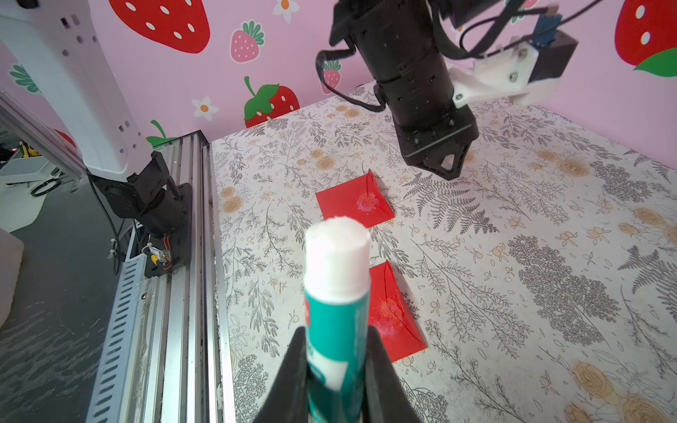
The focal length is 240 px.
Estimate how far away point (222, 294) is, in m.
0.360
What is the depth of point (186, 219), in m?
0.450
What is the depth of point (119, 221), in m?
0.489
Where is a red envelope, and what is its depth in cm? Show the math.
Pixel: (355, 200)
Opposite edges: (324, 218), (381, 193)
Size in the image = √((381 - 324)² + (218 - 193)²) = 62 px
Actual size ≈ 11.2 cm
Distance = focal length · actual size / size in the image = 240 · 11.2 / 62 = 43.4 cm
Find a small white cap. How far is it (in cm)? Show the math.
Pixel: (337, 281)
Opposite edges: (305, 260), (368, 260)
Size in the image = 368 - 305 = 63 px
Actual size ≈ 1.7 cm
Distance = focal length · actual size / size in the image = 240 · 1.7 / 63 = 6.5 cm
